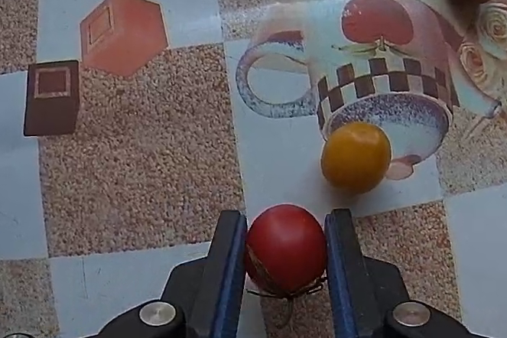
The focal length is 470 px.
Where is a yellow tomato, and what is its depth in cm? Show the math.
Position in the image: (355, 157)
Edges: (341, 189), (369, 124)
Span in the image = √((369 − 341)² + (189 − 124)²) = 71 px
Actual span ≈ 2.1 cm
Distance = focal length × actual span / span in the image = 470 × 2.1 / 71 = 13.9 cm
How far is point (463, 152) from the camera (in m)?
0.157
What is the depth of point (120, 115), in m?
0.146
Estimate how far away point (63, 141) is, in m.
0.142
